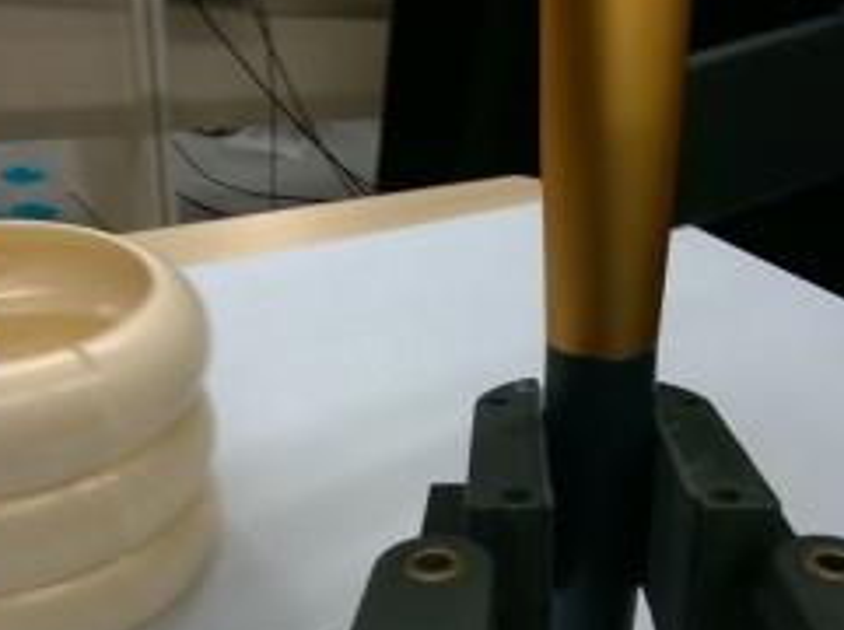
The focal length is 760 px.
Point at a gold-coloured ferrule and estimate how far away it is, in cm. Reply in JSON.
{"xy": [614, 15], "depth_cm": 7.1}
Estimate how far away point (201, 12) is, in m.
1.475
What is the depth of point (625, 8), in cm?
7.1
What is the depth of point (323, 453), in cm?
31.3
